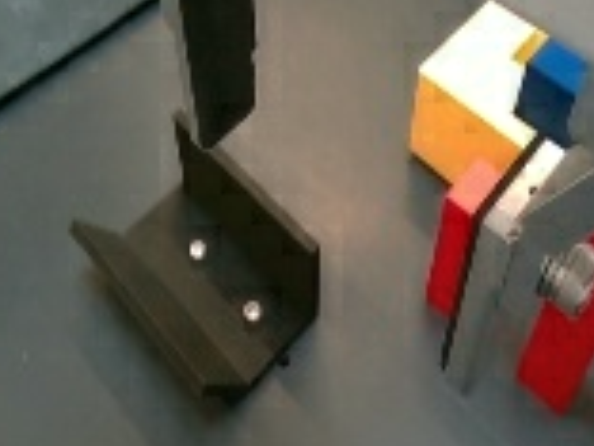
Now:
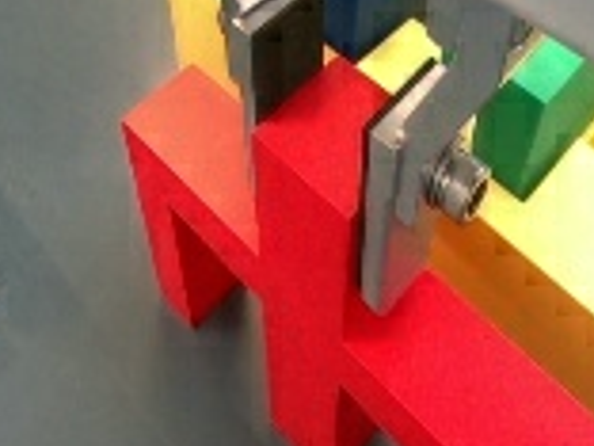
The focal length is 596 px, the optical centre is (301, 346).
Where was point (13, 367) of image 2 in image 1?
[344, 353]
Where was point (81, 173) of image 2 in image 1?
[352, 219]
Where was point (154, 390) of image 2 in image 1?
[438, 364]
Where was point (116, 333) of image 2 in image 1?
[405, 328]
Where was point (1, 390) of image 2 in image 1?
[341, 367]
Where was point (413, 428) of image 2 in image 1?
out of view
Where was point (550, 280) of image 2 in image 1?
out of view
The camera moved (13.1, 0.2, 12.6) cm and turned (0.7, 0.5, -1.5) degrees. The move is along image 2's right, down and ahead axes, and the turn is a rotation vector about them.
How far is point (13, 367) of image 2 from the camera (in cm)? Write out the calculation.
Same point in image 1: (344, 353)
Lens distortion: small
Without the rotation = (344, 353) rotated by (-0.7, -0.5, 1.5) degrees = (338, 361)
Parallax in x = 338 - 13 = 325 px
Pixels from centre = 338 - 301 = 37 px
Depth = (focal length * move right - pixels from centre * move ahead) / parallax = (596 * 13.1 - 37 * 12.6) / 325 = (7807.6 - 466.2) / 325 = 7341.4 / 325 = 22.6 cm
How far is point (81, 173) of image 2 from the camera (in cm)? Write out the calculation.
Same point in image 1: (352, 219)
Lens distortion: small, but non-square pixels can throw off triangulation
Depth: about 26.7 cm
